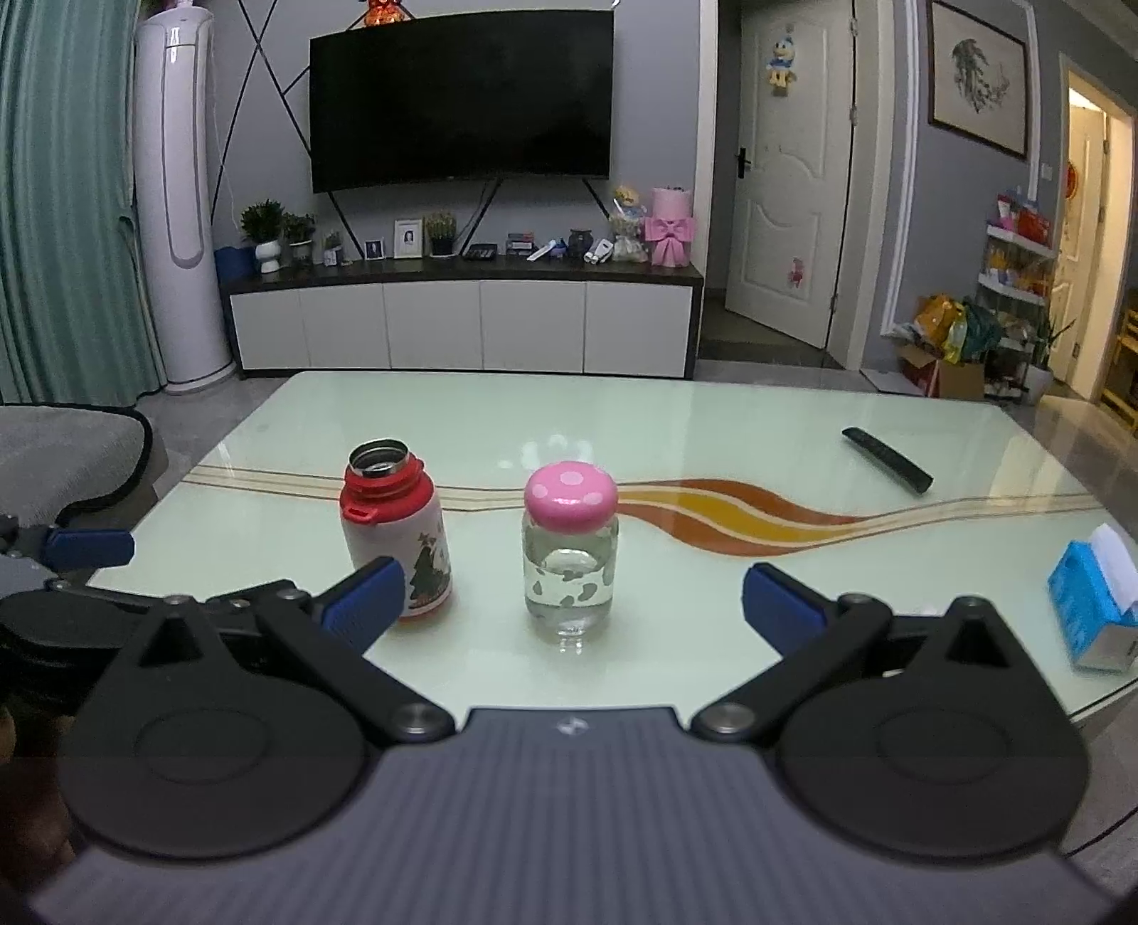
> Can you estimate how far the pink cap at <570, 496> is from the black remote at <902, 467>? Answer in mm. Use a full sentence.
The distance from the black remote at <902, 467> to the pink cap at <570, 496> is 481 millimetres.
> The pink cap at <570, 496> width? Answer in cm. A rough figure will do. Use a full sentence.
For the pink cap at <570, 496>, the width is 6 centimetres.
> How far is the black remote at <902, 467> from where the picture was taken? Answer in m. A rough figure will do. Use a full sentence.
In camera coordinates, the black remote at <902, 467> has a depth of 0.57 metres.
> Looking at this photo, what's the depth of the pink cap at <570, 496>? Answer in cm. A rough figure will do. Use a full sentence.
The range from the camera to the pink cap at <570, 496> is 33 centimetres.
